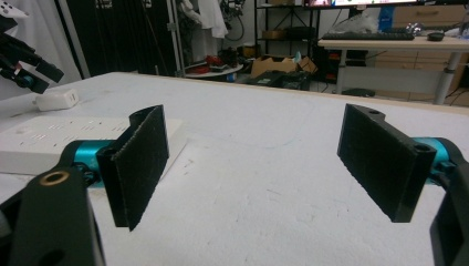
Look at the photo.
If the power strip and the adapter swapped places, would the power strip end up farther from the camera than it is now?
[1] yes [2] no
[1] yes

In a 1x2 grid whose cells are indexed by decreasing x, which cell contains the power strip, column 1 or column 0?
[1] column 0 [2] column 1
[2] column 1

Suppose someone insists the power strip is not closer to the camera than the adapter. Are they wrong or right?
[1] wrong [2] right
[1] wrong

